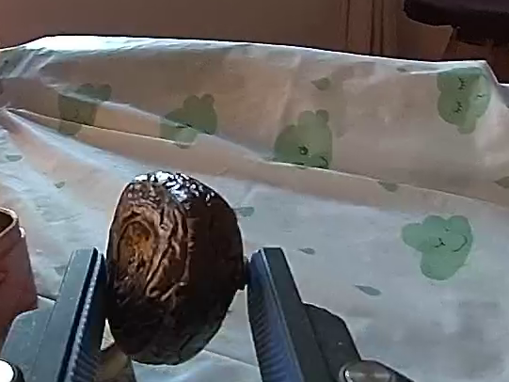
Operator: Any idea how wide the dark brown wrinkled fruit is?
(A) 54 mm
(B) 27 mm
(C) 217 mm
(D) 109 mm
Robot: (B)
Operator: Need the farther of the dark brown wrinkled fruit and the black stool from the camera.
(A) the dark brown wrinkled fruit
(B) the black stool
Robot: (B)
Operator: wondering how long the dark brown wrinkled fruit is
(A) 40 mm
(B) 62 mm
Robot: (A)
